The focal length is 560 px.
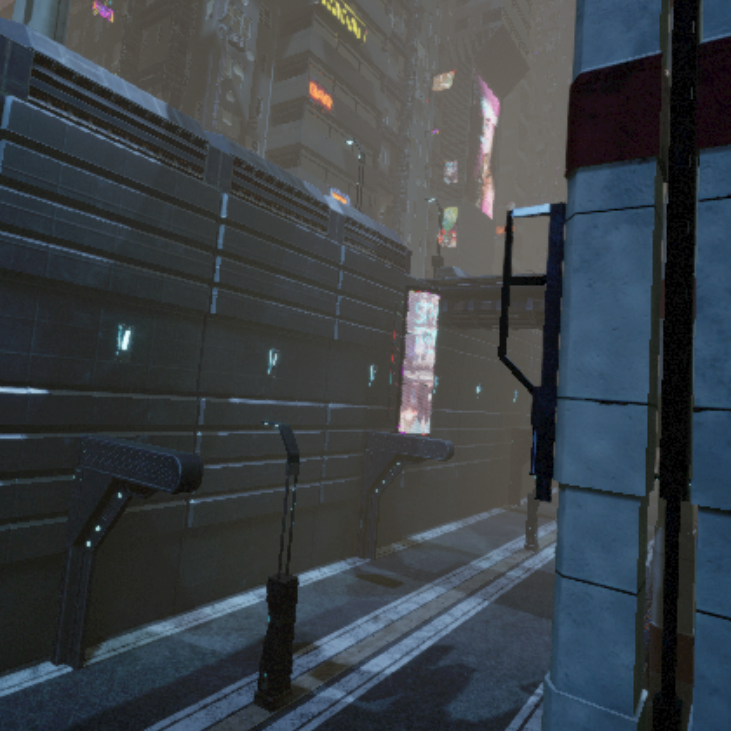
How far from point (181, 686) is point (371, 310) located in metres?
14.6

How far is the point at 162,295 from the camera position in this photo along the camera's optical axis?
14.2m

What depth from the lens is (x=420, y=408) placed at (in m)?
27.5

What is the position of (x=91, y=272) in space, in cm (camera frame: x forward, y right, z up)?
(1251, -638, 218)

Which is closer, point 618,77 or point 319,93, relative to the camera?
point 618,77

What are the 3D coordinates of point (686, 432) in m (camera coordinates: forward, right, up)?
(5.93, 3.27, -0.67)

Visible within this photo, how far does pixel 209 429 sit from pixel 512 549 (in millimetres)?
16326

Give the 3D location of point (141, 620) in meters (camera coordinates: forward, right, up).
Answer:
(14.49, -5.81, -6.54)

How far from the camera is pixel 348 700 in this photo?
12.2 m

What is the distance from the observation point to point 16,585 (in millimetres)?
11792

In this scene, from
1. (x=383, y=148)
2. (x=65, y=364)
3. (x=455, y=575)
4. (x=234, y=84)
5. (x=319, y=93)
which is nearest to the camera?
(x=65, y=364)

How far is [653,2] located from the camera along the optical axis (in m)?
5.86

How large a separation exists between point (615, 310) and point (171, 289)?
1162 centimetres

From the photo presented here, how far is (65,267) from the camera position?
11993 mm

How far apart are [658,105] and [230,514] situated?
14.8 metres

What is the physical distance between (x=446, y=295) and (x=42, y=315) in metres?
18.6

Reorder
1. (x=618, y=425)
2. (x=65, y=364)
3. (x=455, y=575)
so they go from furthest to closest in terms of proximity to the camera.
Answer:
(x=455, y=575)
(x=65, y=364)
(x=618, y=425)

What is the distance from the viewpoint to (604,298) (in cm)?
591

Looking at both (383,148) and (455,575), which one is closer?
(455,575)

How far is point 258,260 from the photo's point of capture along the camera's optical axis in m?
17.1

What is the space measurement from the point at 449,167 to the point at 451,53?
13.0 meters

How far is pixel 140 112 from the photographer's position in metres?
13.9

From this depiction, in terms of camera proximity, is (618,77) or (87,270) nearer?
(618,77)
